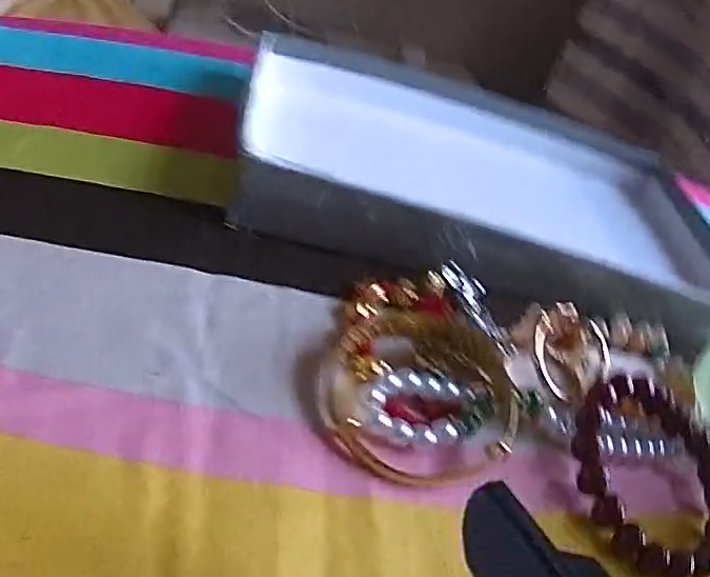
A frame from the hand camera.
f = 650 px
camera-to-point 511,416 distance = 21 centimeters
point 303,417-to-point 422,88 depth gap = 20 centimeters
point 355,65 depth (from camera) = 39 centimeters
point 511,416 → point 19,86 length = 29 centimeters
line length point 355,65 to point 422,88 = 5 centimeters
